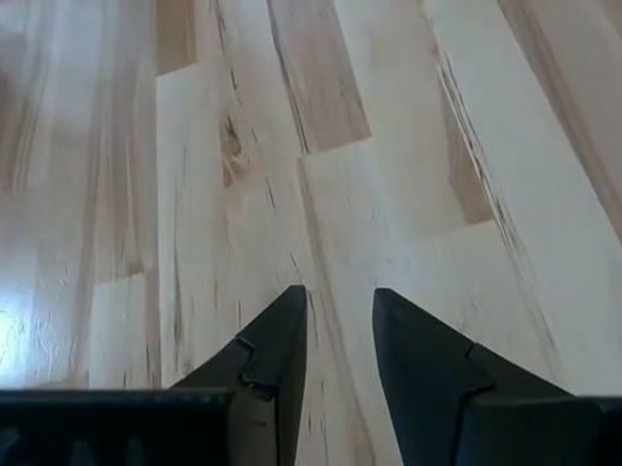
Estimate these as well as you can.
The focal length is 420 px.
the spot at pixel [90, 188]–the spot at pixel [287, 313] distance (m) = 0.24
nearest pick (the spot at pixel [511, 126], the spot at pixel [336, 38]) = spot at pixel [511, 126]
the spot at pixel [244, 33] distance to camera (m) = 0.29
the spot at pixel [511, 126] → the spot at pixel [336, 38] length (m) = 0.12
